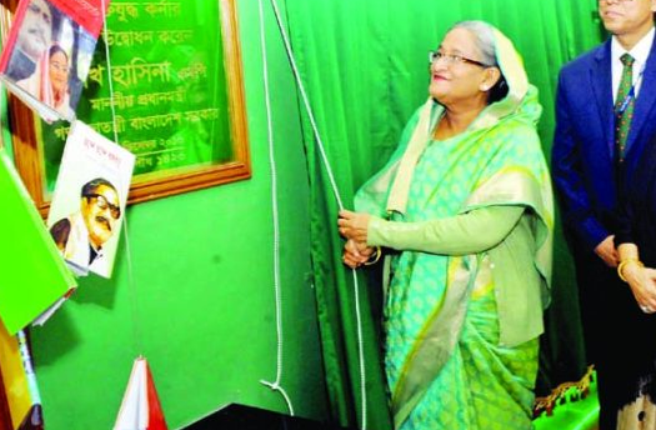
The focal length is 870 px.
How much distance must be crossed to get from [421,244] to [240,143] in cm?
51

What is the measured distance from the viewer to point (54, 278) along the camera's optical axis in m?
1.24

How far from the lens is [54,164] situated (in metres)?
1.77

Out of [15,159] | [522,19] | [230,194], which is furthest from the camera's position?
[522,19]

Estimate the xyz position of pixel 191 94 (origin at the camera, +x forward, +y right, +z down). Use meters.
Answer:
(1.99, -0.31, -0.27)

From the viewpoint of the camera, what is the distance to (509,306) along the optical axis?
7.22 ft

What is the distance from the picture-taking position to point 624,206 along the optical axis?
227cm

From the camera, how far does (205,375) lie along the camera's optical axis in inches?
82.1

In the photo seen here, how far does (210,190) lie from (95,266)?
0.65 m

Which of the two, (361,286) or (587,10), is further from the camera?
(587,10)

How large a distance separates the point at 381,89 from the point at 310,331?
0.70 meters

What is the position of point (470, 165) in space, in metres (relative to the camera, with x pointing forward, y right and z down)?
(2.19, 0.36, -0.13)

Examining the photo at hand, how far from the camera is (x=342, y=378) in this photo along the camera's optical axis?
2.29m

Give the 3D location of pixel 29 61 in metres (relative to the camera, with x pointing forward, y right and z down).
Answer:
(1.32, -0.44, -0.23)

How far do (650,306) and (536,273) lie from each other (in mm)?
312

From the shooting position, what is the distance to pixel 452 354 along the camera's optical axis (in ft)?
7.18

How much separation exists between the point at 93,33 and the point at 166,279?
0.69m

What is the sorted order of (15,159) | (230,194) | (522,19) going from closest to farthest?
(15,159)
(230,194)
(522,19)

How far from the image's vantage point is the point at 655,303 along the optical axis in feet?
6.79

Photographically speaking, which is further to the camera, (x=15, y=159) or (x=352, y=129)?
(x=352, y=129)

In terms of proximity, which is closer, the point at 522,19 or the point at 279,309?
the point at 279,309

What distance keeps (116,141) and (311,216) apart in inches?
24.1

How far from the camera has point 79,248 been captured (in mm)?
1418
